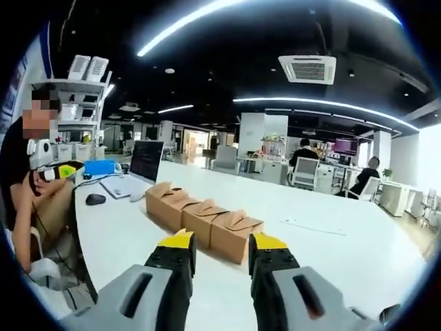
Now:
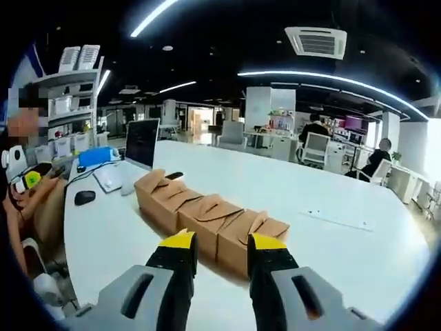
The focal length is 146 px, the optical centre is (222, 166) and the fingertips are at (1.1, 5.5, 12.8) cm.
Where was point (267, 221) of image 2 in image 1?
[246, 218]
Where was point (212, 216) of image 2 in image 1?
[207, 213]
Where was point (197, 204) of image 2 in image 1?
[196, 206]
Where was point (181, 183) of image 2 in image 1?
[185, 193]
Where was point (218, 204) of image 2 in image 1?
[212, 207]
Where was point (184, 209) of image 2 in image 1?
[187, 209]
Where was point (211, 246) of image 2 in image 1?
[206, 233]
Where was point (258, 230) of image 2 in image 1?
[240, 222]
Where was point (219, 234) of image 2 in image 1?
[212, 223]
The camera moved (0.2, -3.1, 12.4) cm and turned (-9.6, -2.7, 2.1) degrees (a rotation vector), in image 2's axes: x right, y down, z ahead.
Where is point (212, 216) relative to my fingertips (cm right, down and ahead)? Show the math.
Match in image 1: (207, 213)
Lens distortion: small
With the camera's turn undone = (207, 213) rotated by (9.6, 2.7, -2.1) degrees = (216, 187)
Shift in y = 187 - 216 = -29 px
Pixels from centre = 187 - 166 = 21 px
Depth = (focal length * move down - pixels from centre * move ahead) / shift = (146 * (-3.1) - 21 * 12.4) / (-29) = (-452.6 - 260.4) / (-29) = -713 / (-29) = 24.6 cm
Right of the camera ~ -1.8 cm
Down from the camera ~ 9.0 cm
Offset = (right, down, depth) - fingertips = (-1.8, 9.0, 24.6) - (1.1, 5.5, 12.8) = (-2.9, 3.5, 11.8) cm
Would closing now pinch that exact spot? no
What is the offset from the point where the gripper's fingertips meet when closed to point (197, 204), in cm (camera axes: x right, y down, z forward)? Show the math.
Match in image 1: (196, 206)
Lens distortion: small
With the camera's turn undone = (196, 206) rotated by (9.6, 2.7, -2.1) degrees = (205, 181)
Shift in y = 181 - 204 = -23 px
Pixels from centre = 181 - 166 = 15 px
Depth = (focal length * move down - pixels from centre * move ahead) / shift = (146 * (-3.1) - 15 * 12.4) / (-23) = (-452.6 - 186) / (-23) = -638.6 / (-23) = 27.8 cm
Right of the camera ~ -5.0 cm
Down from the camera ~ 7.6 cm
Offset = (right, down, depth) - fingertips = (-5.0, 7.6, 27.8) - (1.1, 5.5, 12.8) = (-6.1, 2.1, 15.0) cm
Would closing now pinch that exact spot? no
